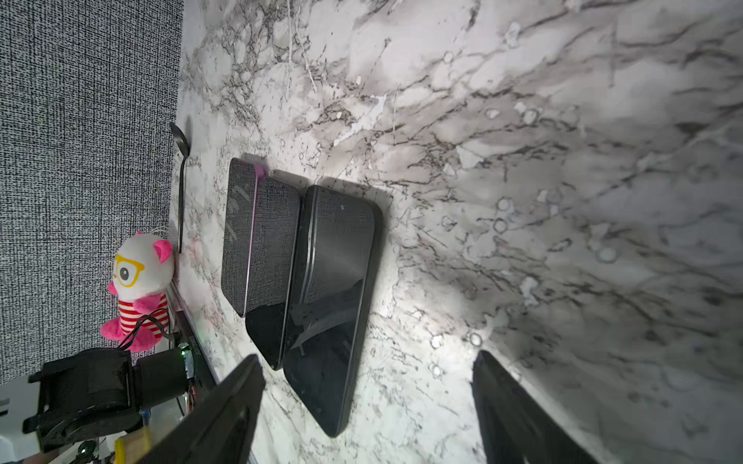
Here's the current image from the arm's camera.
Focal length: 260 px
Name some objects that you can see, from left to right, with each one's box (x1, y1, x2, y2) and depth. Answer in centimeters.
- pink plush toy: [100, 233, 174, 352], 43.5 cm
- black spoon: [169, 122, 190, 254], 41.8 cm

